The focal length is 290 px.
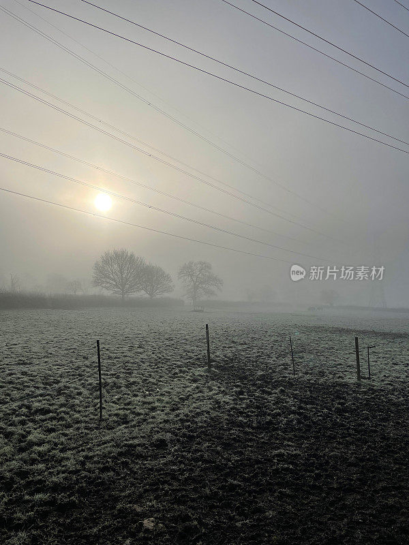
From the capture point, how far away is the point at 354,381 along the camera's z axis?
57.4ft

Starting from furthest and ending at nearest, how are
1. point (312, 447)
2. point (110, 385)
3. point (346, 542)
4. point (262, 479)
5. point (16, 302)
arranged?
point (16, 302) → point (110, 385) → point (312, 447) → point (262, 479) → point (346, 542)

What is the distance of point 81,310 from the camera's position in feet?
180

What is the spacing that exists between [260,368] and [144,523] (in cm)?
1418

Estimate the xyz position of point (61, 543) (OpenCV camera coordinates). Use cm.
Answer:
(-299, 565, 604)

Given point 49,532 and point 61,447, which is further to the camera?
point 61,447

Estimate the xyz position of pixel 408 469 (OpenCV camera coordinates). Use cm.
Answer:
(633, 610, 899)

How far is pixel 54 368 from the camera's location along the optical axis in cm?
1709

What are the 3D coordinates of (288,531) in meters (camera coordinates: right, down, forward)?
(1.89, 5.81, 6.52)

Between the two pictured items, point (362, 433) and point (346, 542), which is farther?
point (362, 433)

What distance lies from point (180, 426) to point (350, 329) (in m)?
37.0

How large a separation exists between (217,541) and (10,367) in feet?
50.6

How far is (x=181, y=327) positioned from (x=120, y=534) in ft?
101

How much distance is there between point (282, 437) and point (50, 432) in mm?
8551

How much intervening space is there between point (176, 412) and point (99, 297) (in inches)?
2568

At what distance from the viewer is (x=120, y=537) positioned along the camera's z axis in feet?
20.4

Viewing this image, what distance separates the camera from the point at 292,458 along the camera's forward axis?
31.4 feet

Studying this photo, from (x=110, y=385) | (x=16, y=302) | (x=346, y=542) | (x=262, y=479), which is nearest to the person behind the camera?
(x=346, y=542)

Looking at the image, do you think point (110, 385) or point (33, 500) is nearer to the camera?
point (33, 500)

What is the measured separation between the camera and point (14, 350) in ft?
66.7

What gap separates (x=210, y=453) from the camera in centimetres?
973

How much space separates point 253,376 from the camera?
59.4ft

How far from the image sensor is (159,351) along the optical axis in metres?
22.7
